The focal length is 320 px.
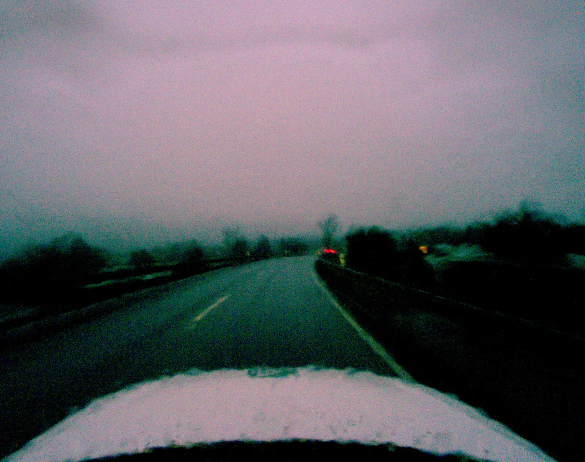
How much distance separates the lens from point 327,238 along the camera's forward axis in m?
13.6

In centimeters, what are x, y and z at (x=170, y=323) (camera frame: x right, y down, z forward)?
(-249, 187, 621)

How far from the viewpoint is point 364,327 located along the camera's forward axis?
19.9ft

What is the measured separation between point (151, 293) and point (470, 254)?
1264 cm

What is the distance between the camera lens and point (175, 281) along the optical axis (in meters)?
14.7

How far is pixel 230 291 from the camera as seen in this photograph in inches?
405

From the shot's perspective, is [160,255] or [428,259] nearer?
[160,255]

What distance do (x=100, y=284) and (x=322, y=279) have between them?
10.1 meters

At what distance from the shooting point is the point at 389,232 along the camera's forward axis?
46640 millimetres

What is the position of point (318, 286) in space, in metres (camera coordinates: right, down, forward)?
(1.12, 2.38, 13.75)

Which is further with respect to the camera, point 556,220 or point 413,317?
point 556,220

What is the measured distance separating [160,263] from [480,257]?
12775 millimetres

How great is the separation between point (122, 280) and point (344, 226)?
985cm

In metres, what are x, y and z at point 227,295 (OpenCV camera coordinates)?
(-2.13, 2.07, 10.06)

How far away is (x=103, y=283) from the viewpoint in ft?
39.8

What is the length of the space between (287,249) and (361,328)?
5613cm

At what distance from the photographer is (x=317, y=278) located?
15423mm

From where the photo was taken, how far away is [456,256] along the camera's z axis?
6.77 m

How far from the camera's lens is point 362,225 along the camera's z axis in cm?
4692

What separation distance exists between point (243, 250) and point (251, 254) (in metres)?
1.09

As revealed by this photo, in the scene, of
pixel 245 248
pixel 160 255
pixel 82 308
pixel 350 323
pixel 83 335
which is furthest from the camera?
pixel 245 248

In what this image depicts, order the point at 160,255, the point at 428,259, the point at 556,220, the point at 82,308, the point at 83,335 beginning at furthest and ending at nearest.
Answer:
the point at 428,259 > the point at 556,220 > the point at 160,255 > the point at 82,308 > the point at 83,335
